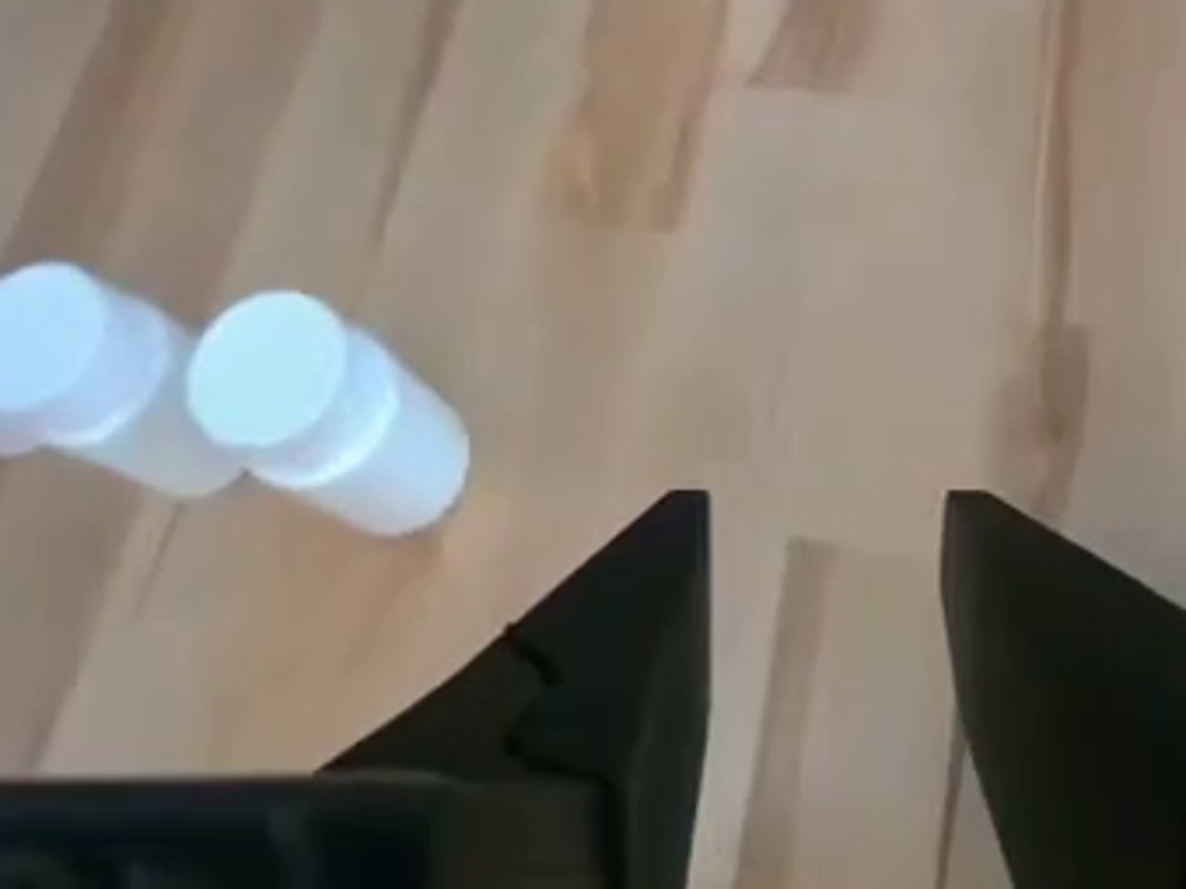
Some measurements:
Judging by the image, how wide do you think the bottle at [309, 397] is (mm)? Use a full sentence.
To grasp the bottle at [309, 397], the gripper must open about 37 millimetres.
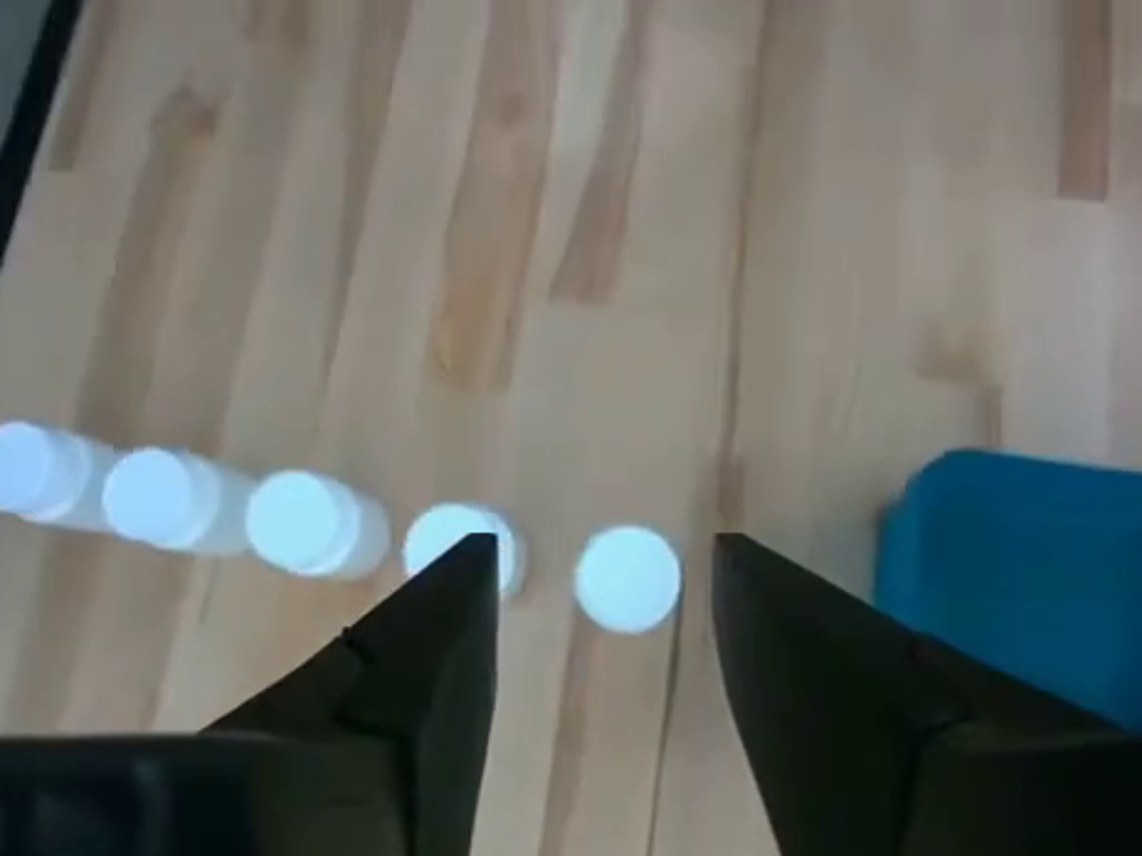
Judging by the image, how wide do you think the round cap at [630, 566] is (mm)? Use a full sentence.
To grasp the round cap at [630, 566], the gripper must open about 37 millimetres.
